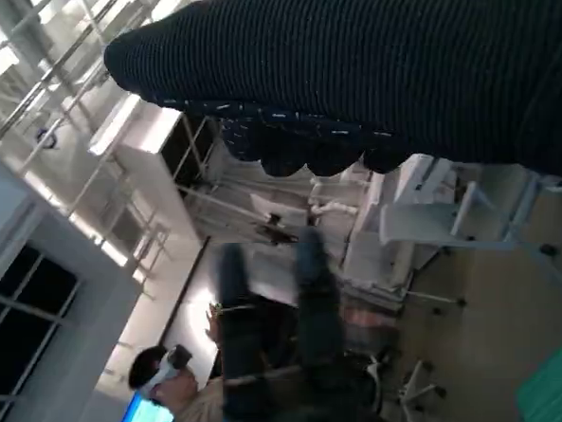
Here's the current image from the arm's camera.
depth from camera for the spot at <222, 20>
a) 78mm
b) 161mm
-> a)
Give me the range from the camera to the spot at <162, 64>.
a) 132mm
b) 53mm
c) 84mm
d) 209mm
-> c)
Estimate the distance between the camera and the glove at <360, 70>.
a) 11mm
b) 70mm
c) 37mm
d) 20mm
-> b)
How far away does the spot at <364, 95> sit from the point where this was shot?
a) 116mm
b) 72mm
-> b)
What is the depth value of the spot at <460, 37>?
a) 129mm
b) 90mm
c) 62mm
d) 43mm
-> c)
